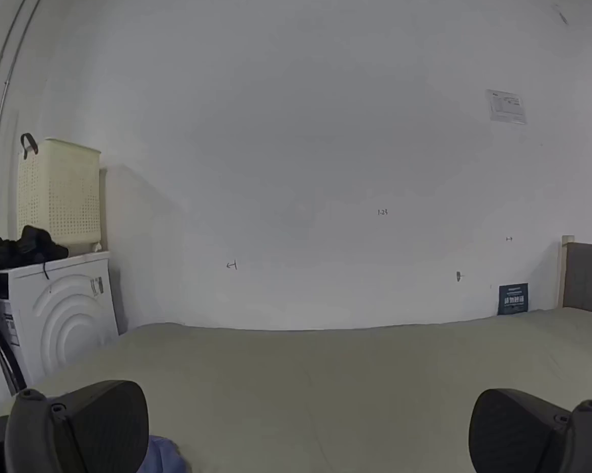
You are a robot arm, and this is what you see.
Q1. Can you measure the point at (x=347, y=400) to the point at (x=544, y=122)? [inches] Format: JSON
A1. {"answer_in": 60.6}

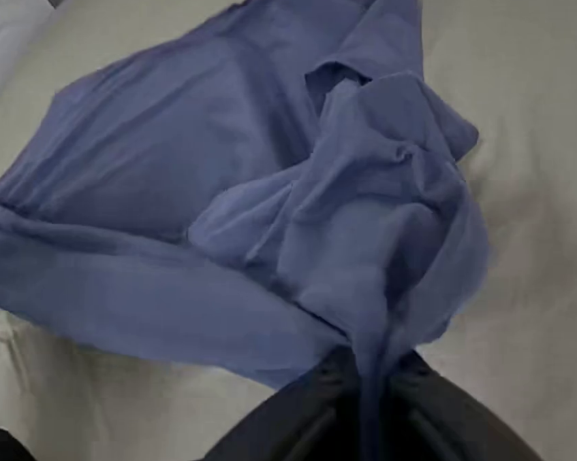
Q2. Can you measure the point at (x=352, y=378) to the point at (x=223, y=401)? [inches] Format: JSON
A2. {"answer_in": 6.9}

